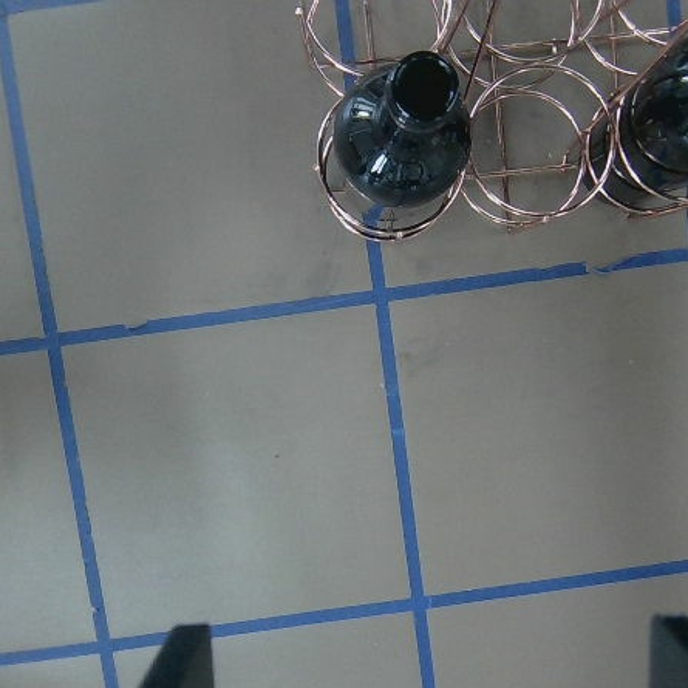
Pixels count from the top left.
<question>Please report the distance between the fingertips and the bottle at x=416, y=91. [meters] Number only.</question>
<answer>0.196</answer>
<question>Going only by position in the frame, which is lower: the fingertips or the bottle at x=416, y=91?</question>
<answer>the fingertips</answer>
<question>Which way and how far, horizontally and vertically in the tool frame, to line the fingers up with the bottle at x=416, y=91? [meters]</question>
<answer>right 0.004; up 0.149</answer>
